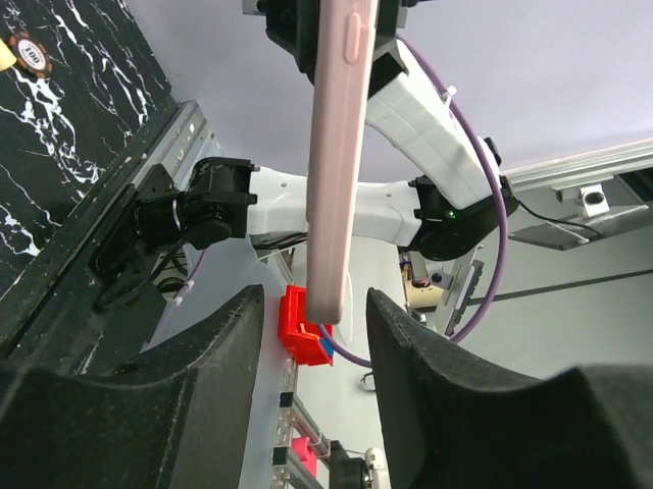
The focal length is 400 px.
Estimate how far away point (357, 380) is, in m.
2.35
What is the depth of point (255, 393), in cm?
68.4
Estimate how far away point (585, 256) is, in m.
2.86
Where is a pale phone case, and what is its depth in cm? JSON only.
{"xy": [348, 20], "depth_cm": 9.1}
